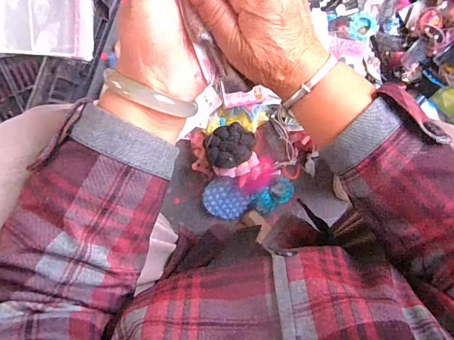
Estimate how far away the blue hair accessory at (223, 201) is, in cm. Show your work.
Opposite edges: (208, 183), (241, 216)
True size ≈ 10.0 cm
Size in the image = √((241 − 208)² + (216 − 183)²) = 47 px
Focal length ≈ 370 px
Depth = focal length × true size / size in the image = 370 × 10.0 / 47 = 78.7 cm
